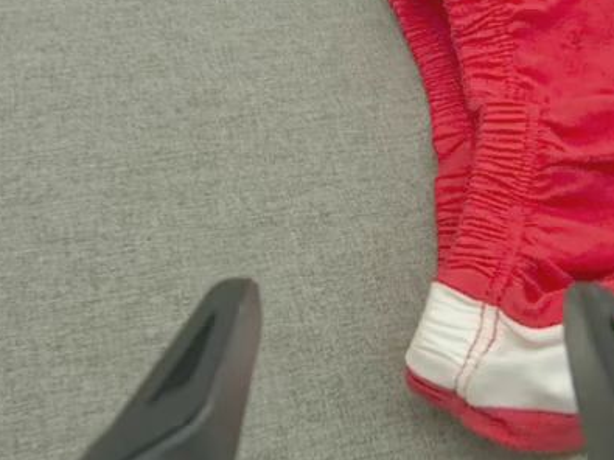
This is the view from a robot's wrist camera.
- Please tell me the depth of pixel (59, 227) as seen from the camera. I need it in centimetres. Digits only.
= 22.4
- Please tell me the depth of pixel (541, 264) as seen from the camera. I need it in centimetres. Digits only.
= 17.8
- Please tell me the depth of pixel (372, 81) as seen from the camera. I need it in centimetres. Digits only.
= 26.6
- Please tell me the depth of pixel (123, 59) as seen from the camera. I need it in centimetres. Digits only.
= 27.2
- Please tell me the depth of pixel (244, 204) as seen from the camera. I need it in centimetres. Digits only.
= 23.0
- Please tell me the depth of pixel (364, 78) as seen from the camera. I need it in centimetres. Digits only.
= 26.7
